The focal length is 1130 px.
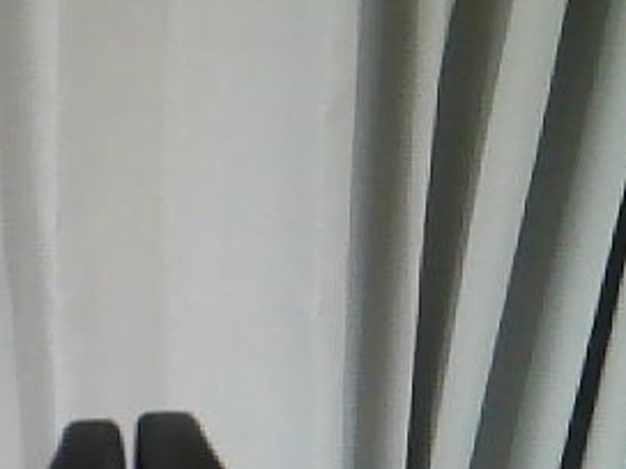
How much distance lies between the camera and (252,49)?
820mm

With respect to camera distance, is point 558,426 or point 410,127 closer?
point 410,127

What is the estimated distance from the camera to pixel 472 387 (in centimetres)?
105.4

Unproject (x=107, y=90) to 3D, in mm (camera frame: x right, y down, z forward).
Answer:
(-144, -102, 794)

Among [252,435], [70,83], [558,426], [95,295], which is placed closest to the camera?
[70,83]

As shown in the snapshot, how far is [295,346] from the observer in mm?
890

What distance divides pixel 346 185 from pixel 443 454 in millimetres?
333

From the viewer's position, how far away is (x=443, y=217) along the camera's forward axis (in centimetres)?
100.7

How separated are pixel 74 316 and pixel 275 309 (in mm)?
157

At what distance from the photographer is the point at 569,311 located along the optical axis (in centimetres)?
104.2

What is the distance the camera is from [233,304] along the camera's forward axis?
2.872 ft

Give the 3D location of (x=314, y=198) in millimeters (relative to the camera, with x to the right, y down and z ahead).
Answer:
(1, -26, 857)

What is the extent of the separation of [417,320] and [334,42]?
0.312 m

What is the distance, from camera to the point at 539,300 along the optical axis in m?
1.069

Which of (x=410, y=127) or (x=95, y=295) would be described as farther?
(x=410, y=127)

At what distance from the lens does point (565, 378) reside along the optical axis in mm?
1068

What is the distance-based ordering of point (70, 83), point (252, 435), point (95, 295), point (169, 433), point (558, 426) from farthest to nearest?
point (558, 426) > point (252, 435) > point (95, 295) > point (70, 83) > point (169, 433)

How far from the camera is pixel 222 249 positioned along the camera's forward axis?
0.862 m

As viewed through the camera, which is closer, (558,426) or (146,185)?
(146,185)

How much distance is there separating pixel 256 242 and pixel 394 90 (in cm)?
17.8

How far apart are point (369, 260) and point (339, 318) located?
11.8 cm

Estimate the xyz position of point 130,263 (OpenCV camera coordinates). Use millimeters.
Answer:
(-135, 22, 844)

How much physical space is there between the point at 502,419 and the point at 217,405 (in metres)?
0.337
